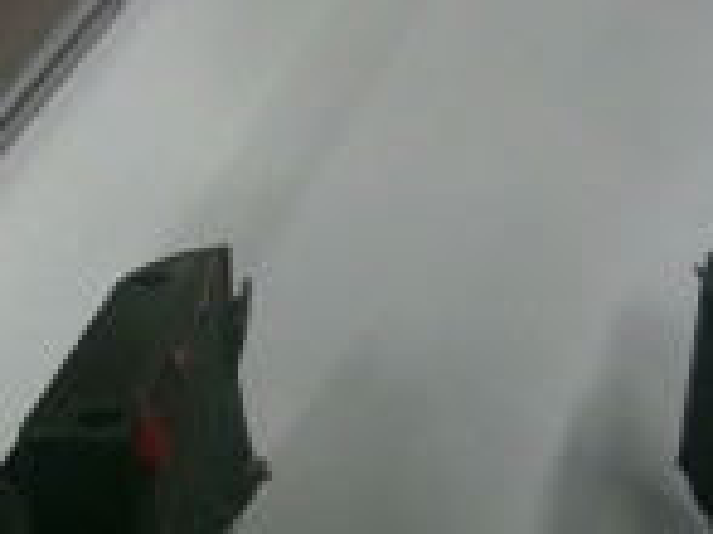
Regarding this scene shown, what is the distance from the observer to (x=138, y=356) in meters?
0.076

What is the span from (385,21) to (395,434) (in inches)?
2.54

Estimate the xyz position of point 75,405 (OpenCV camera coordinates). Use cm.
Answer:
(-1.9, 0.9, 7.1)

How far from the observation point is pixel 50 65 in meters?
0.142

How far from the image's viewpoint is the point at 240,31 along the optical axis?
0.152 meters

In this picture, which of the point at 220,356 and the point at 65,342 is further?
the point at 65,342

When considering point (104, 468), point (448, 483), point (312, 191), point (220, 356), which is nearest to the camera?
point (104, 468)

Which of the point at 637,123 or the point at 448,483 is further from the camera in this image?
the point at 637,123

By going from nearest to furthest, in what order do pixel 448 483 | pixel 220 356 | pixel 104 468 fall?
pixel 104 468, pixel 220 356, pixel 448 483

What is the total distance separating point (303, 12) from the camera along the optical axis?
0.154m

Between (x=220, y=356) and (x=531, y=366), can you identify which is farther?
(x=531, y=366)

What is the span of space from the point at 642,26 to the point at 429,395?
6.6cm

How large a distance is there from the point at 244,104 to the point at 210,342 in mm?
64

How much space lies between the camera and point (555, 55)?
0.147 meters

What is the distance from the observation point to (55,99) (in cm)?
14.6

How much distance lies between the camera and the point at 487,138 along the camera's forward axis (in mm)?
139

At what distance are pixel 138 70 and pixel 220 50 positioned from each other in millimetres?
12

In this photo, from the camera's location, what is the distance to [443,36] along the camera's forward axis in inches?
5.90

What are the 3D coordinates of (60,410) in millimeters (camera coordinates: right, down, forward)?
(-20, 10, 70)

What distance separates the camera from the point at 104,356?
77 mm

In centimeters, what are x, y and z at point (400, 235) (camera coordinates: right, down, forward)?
(0.5, -0.4, 13.1)

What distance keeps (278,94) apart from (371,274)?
3.2cm
